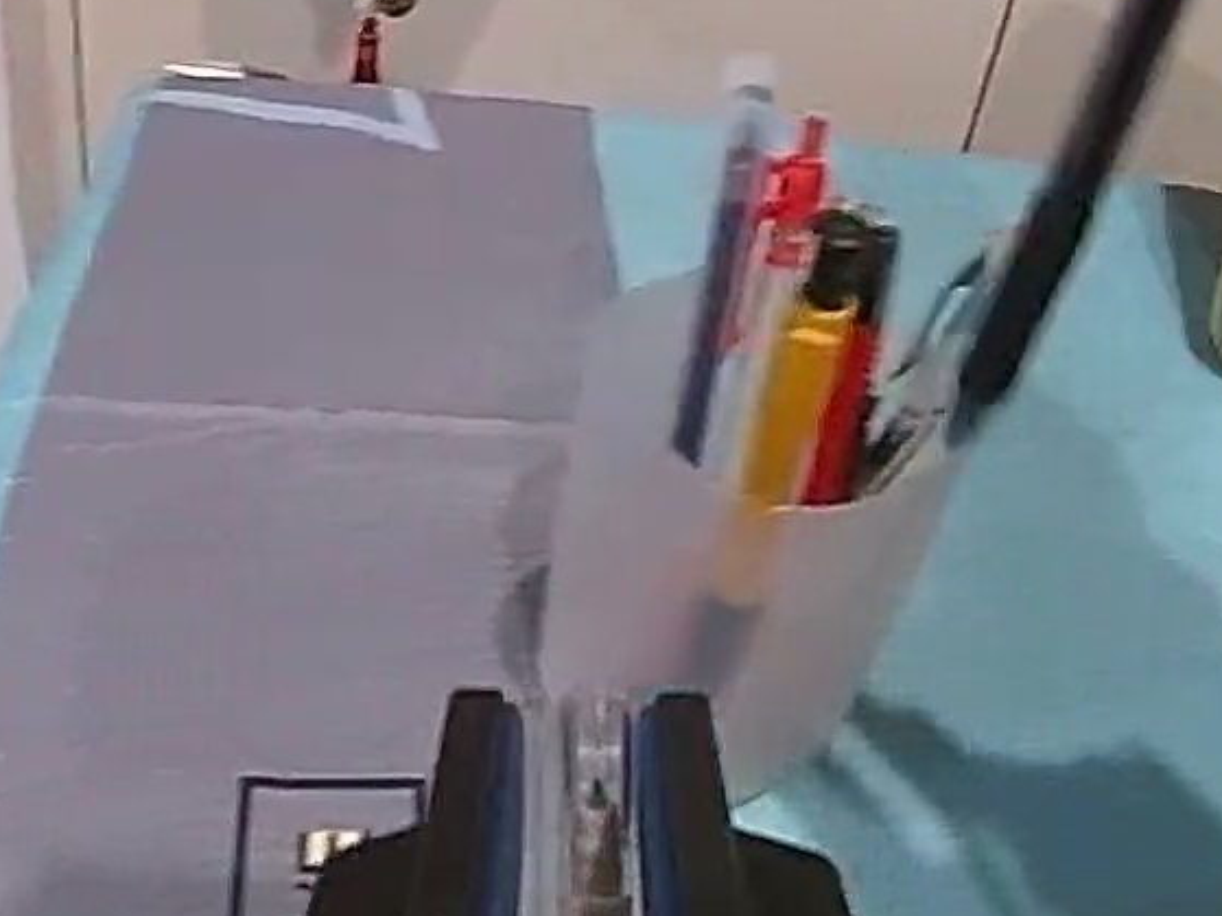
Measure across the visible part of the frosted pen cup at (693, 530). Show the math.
True span ~ 7.3 cm
Endpoints: (567, 457), (883, 640)
Span in pixels = sqrt((883 - 567)**2 + (640 - 457)**2) = 365 px
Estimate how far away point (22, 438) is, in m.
0.334
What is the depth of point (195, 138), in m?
0.463
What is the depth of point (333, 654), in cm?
30.0
